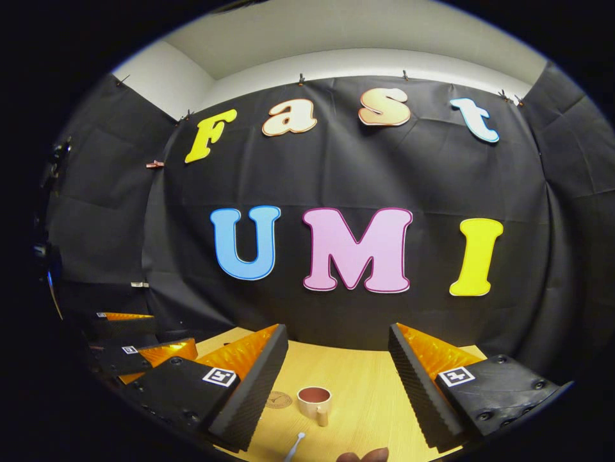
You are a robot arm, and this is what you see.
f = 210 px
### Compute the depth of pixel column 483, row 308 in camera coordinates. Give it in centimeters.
Estimated at 48.2 cm.

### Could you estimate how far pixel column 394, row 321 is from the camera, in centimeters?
About 59.2 cm.

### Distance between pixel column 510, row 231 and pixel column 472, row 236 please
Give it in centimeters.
Around 18.3 cm.

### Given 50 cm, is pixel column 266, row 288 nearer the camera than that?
no

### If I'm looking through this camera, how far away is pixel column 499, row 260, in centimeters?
Depth: 47.2 cm.

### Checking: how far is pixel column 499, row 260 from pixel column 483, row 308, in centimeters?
My estimate is 20.5 cm.

